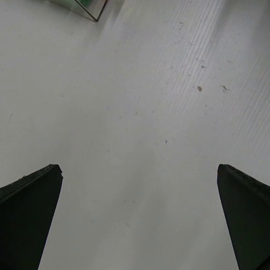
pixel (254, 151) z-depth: 10.9 in.
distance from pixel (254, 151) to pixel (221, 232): 3.8 in.
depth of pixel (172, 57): 12.0 in.
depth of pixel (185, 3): 11.9 in.
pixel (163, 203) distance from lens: 11.9 in.
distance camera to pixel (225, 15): 11.4 in.
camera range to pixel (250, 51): 11.0 in.
